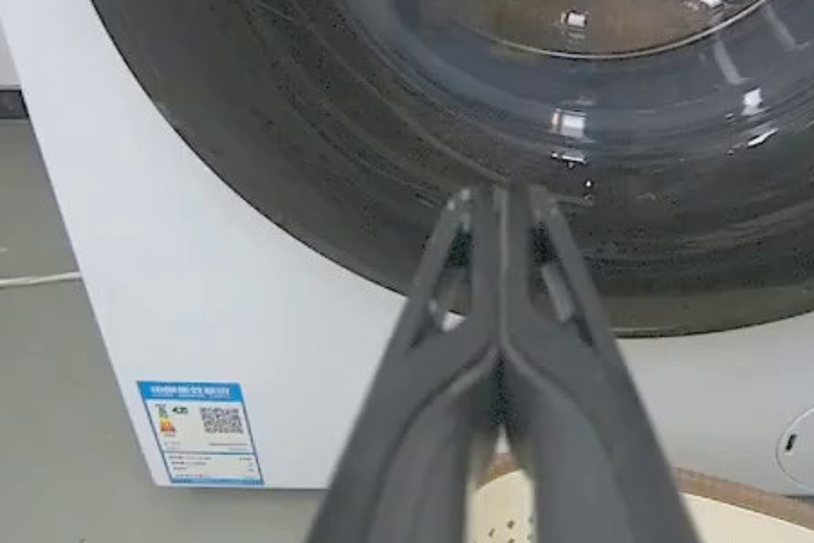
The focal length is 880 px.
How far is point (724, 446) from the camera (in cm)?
60.6
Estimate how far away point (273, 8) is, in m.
0.410
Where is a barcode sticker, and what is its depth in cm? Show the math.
Position in the image: (195, 410)
Opposite edges: (151, 432), (252, 435)
Size in the image = sqrt((252 - 151)^2 + (435 - 432)^2) = 101 px
Real size ≈ 6.9 cm
Depth = focal length * real size / size in the image = 880 * 6.9 / 101 = 60.1 cm
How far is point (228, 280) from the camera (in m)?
0.525
